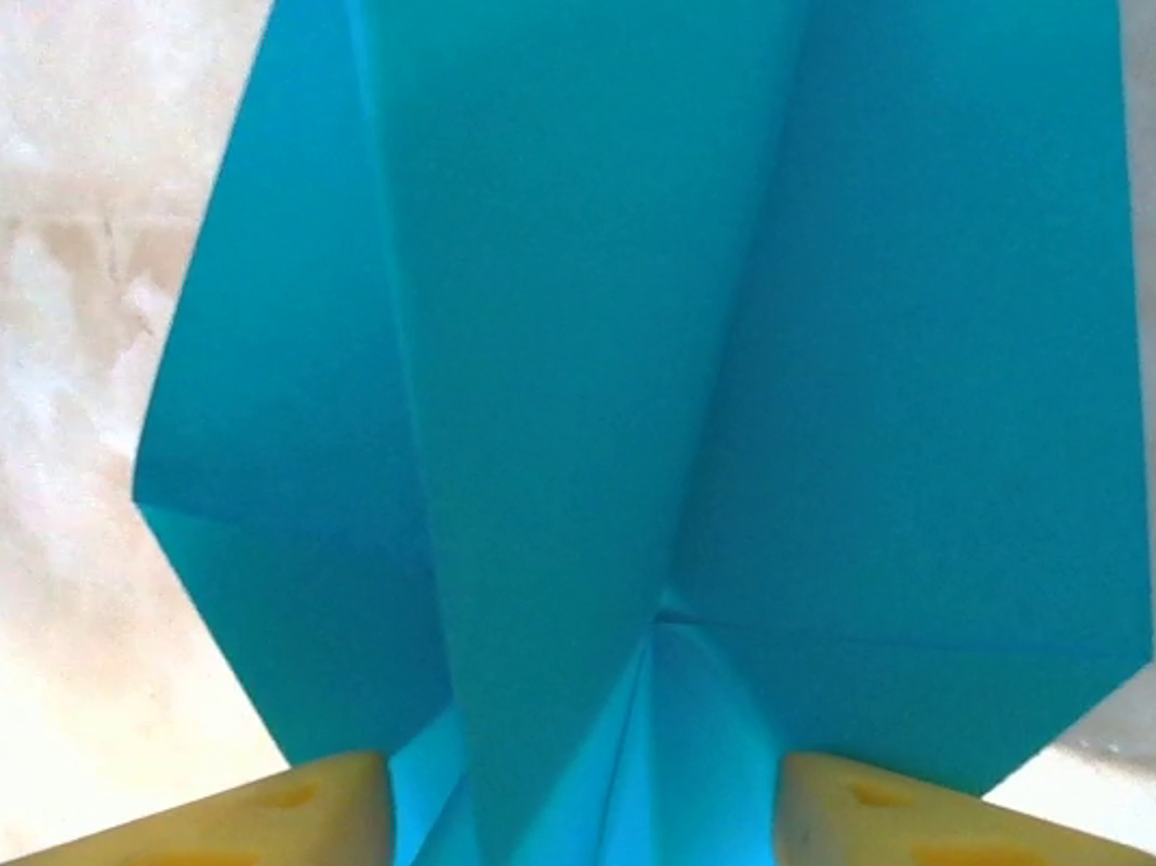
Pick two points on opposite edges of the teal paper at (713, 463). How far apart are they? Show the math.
Physical span ≈ 9.4 cm
Endpoints: (139, 463), (1141, 463)
Apparent span = 1141 - 139 = 1002 px
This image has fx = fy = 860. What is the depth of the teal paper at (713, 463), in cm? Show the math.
Distance = focal length · physical span / apparent span = 860 · 9.4 / 1002 = 8.1 cm
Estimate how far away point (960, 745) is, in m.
0.09
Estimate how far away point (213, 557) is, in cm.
8.1
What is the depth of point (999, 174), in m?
0.08
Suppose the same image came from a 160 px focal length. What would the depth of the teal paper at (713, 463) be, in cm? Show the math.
Distance = focal length · physical span / apparent span = 160 · 9.4 / 1002 = 1.5 cm
